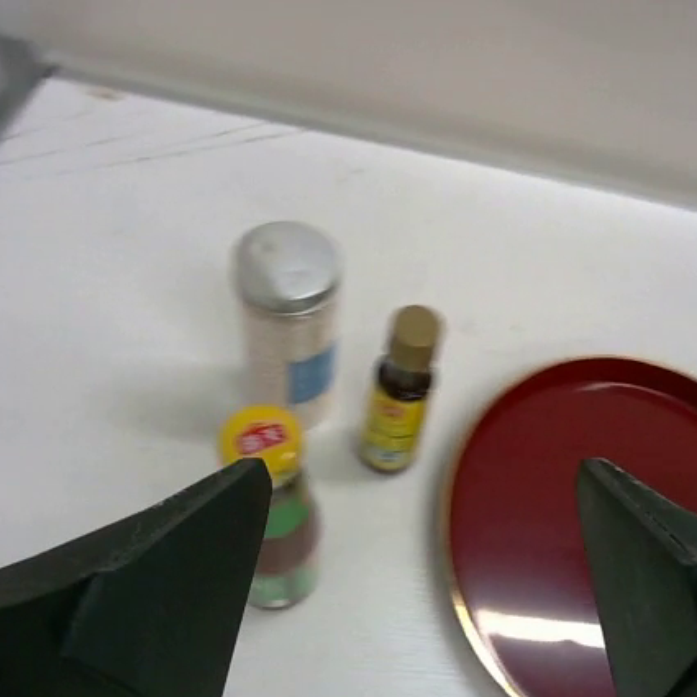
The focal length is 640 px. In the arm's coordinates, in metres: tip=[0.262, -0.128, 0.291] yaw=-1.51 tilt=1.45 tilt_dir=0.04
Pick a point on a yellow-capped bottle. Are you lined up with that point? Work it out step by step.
Yellow-capped bottle: at (404, 384)
Where the gripper would land if lowered vertically: (336, 675)
Error right in the image ≈ 0.018 m
Error up in the image ≈ 0.136 m
Image right, in the arm's axes = (cos(yaw), sin(yaw)) = (cos(-1.51), sin(-1.51)) = (0.061, -0.998)
Image up, in the arm's axes = (-sin(yaw), cos(yaw)) = (0.998, 0.061)
Move = error right × image right + error up × image up = 0.018 × (0.061, -0.998) + 0.136 × (0.998, 0.061) = (0.137, -0.010) m
Target = tip + move = (0.262, -0.128) + (0.137, -0.010) = (0.399, -0.138) m
Distance to move = √(0.137² + (-0.010)²) = 0.137 m
Lined up (within 0.02 m)? 0.137 ≥ 0.02, so no
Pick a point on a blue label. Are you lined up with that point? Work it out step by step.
Blue label: at (309, 376)
Where the gripper would land if lowered vertically: (336, 675)
Error right in the image ≈ -0.037 m
Error up in the image ≈ 0.163 m
Image right, in the arm's axes = (cos(yaw), sin(yaw)) = (cos(-1.51), sin(-1.51)) = (0.061, -0.998)
Image up, in the arm's axes = (-sin(yaw), cos(yaw)) = (0.998, 0.061)
Move = error right × image right + error up × image up = -0.037 × (0.061, -0.998) + 0.163 × (0.998, 0.061) = (0.160, 0.047) m
Target = tip + move = (0.262, -0.128) + (0.160, 0.047) = (0.422, -0.081) m
Distance to move = √(0.160² + 0.047²) = 0.167 m
Lined up (within 0.02 m)? 0.167 ≥ 0.02, so no
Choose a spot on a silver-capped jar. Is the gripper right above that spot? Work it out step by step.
Silver-capped jar: at (286, 263)
Where the gripper would land if lowered vertically: (336, 675)
Error right in the image ≈ -0.054 m
Error up in the image ≈ 0.182 m
Image right, in the arm's axes = (cos(yaw), sin(yaw)) = (cos(-1.51), sin(-1.51)) = (0.061, -0.998)
Image up, in the arm's axes = (-sin(yaw), cos(yaw)) = (0.998, 0.061)
Move = error right × image right + error up × image up = -0.054 × (0.061, -0.998) + 0.182 × (0.998, 0.061) = (0.178, 0.065) m
Target = tip + move = (0.262, -0.128) + (0.178, 0.065) = (0.440, -0.063) m
Distance to move = √(0.178² + 0.065²) = 0.189 m
Lined up (within 0.02 m)? 0.189 ≥ 0.02, so no
